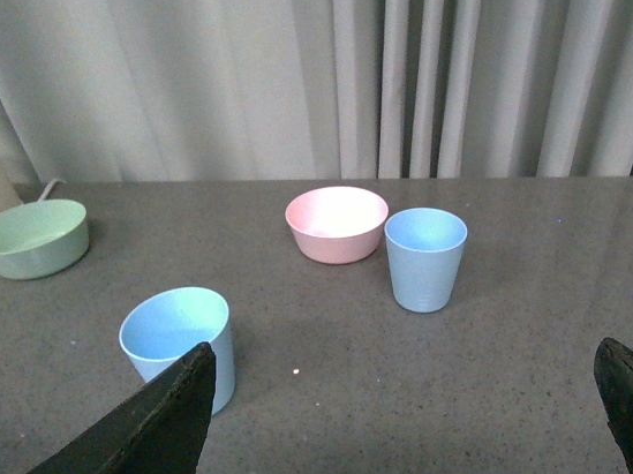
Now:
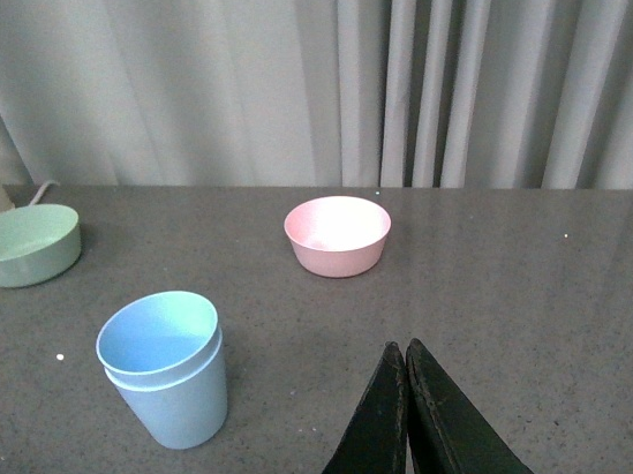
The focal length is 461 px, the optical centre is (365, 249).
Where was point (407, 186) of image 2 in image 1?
[404, 176]
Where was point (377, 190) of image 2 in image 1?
[375, 182]
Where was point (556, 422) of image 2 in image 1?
[548, 393]
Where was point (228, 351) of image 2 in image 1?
[234, 334]
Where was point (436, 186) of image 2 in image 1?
[433, 176]
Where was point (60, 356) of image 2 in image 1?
[73, 342]
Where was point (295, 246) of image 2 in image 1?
[296, 234]
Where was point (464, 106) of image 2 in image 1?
[458, 97]
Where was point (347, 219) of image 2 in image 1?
[346, 209]
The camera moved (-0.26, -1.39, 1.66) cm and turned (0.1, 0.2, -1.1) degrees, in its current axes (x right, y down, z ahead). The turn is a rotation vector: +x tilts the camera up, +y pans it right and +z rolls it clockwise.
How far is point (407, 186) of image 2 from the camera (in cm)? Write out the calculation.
Match in image 1: (404, 176)
Lens distortion: small
Corrected for the turn = (404, 176) rotated by (-0.1, -0.2, 1.1) degrees = (404, 178)
Disparity in y = 178 − 186 = -8 px, too small to triangulate
Depth ≈ 70.2 cm
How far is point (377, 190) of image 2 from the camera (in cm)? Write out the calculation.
Match in image 1: (375, 182)
Lens distortion: small
Corrected for the turn = (375, 182) rotated by (-0.1, -0.2, 1.1) degrees = (375, 183)
Disparity in y = 183 − 190 = -7 px, too small to triangulate
Depth ≈ 67.8 cm
